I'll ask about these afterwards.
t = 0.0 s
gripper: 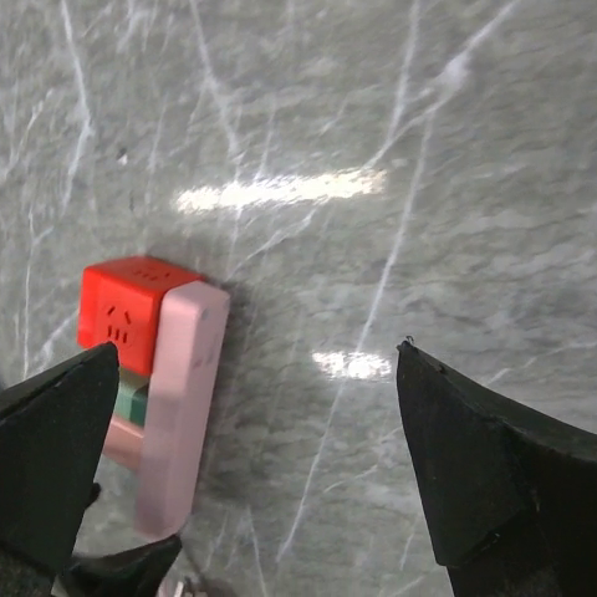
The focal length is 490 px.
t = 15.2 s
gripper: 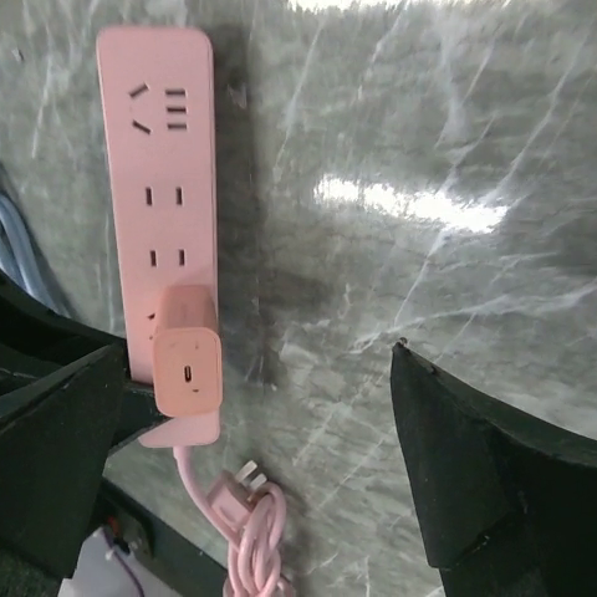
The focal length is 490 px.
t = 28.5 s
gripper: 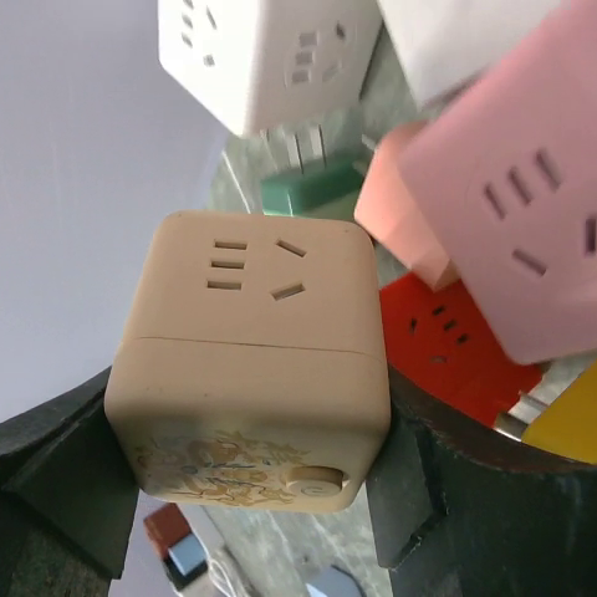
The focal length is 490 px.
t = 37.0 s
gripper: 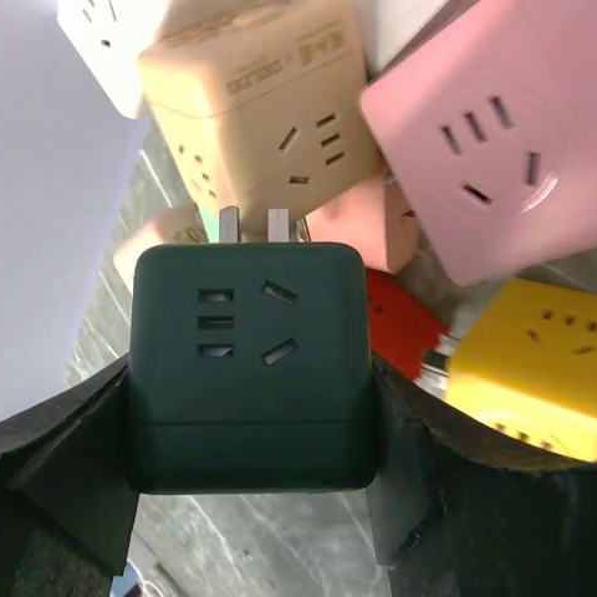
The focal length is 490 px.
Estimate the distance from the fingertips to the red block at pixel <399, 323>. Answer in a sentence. Right now, the red block at pixel <399, 323> is 7.7 cm from the gripper tips.
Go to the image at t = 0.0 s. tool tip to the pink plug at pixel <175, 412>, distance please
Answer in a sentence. The gap from the gripper tips to the pink plug at pixel <175, 412> is around 19.0 cm.
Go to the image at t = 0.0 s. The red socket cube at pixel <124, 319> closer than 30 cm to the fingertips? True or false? true
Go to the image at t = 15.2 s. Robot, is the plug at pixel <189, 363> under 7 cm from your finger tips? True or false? true
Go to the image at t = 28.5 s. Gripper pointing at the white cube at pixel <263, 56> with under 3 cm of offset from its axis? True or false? false
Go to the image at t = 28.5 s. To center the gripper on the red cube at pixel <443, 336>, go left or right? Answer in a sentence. Relative to my fingers, the red cube at pixel <443, 336> is on my right.
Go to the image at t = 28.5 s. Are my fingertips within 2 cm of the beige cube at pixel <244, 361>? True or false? false
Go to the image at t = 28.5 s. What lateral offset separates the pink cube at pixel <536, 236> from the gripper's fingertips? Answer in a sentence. I need to move sideways to line up with the pink cube at pixel <536, 236>, and the move is 5.8 cm to the right.
